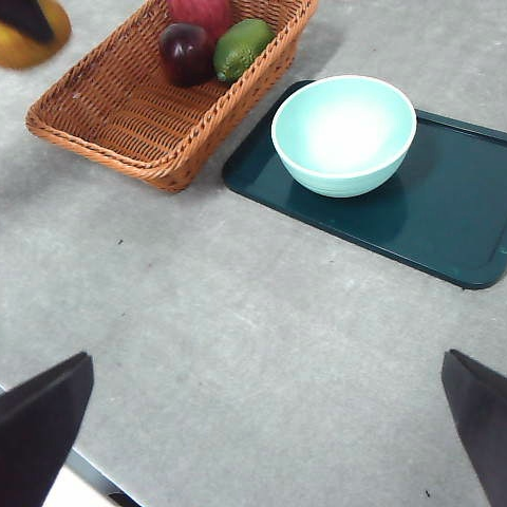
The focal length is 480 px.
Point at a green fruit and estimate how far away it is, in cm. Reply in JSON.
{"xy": [241, 48], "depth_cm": 48.3}
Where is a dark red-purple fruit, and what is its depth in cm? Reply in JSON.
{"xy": [185, 54], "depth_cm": 49.1}
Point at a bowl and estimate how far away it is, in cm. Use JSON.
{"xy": [343, 133], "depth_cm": 45.0}
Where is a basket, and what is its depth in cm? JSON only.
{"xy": [131, 116], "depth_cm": 52.0}
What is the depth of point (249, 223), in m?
0.432
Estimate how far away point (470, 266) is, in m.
0.370
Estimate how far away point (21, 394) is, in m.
0.098
